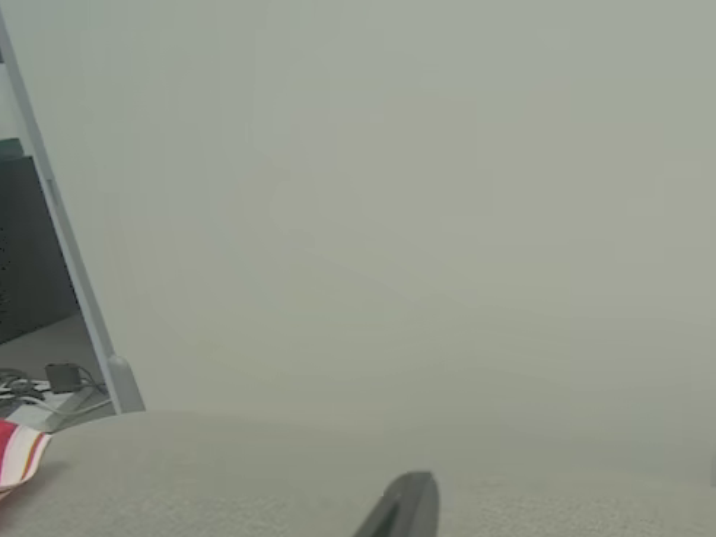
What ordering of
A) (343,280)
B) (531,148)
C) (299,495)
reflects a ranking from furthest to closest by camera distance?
1. (343,280)
2. (531,148)
3. (299,495)

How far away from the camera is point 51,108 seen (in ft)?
3.83

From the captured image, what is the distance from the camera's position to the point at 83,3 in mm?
1066

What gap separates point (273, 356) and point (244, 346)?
49 mm

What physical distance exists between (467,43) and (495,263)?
0.720 feet

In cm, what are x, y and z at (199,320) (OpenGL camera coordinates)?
(-22.1, -8.0, -114.0)

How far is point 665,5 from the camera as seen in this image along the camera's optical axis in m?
0.64

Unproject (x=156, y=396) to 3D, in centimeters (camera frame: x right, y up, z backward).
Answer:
(-31.5, -21.0, -126.3)

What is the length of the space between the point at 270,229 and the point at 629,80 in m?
0.50

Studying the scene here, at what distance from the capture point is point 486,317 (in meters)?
0.84

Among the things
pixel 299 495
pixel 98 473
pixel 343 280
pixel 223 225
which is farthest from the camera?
pixel 223 225

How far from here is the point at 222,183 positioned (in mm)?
1027

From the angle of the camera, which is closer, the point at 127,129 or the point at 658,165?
the point at 658,165

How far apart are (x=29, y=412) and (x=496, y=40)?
1383 millimetres

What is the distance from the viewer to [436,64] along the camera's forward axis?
0.80m

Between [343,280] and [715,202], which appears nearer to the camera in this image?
[715,202]

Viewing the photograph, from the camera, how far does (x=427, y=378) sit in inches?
36.13

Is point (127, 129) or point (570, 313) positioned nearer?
point (570, 313)

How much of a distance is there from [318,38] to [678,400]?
550 millimetres

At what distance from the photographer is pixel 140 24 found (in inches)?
40.32

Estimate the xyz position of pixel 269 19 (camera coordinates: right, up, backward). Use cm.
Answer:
(-8.7, 26.3, -90.8)

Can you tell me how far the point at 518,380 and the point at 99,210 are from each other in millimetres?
663

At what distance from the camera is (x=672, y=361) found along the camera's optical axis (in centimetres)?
70.8
